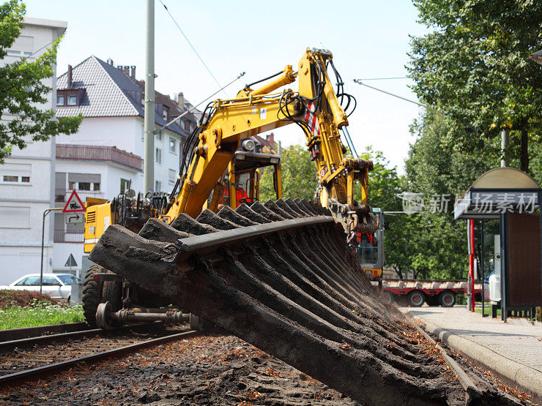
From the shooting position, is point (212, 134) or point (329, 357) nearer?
point (329, 357)

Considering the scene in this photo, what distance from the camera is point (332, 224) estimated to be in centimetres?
797

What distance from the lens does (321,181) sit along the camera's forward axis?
32.6ft

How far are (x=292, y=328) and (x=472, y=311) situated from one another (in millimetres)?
18401

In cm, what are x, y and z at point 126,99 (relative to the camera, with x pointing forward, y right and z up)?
(5805, -1331, 957)

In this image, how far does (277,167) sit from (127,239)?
9979 millimetres

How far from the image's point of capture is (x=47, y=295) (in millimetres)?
19367

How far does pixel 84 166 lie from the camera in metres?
50.7

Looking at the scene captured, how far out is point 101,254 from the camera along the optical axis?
3.16m

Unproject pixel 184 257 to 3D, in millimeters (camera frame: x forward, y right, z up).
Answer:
(3114, -428, -271)

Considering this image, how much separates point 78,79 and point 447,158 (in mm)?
36802

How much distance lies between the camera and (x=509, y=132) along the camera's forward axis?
22.4m

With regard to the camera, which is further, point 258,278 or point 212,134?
point 212,134

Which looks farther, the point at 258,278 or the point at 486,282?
the point at 486,282

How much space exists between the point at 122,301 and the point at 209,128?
3.74 meters

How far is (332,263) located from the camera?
618cm

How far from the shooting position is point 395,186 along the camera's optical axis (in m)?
60.8

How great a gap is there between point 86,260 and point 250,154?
640 centimetres

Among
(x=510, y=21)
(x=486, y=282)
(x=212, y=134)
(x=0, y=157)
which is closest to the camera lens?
(x=212, y=134)

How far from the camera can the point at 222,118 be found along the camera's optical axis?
12.1m

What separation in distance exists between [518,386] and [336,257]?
7.50 ft

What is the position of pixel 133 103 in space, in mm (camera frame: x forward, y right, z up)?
(59140, -12874, 9338)

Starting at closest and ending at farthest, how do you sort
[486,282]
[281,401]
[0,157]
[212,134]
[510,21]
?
[281,401]
[212,134]
[510,21]
[0,157]
[486,282]
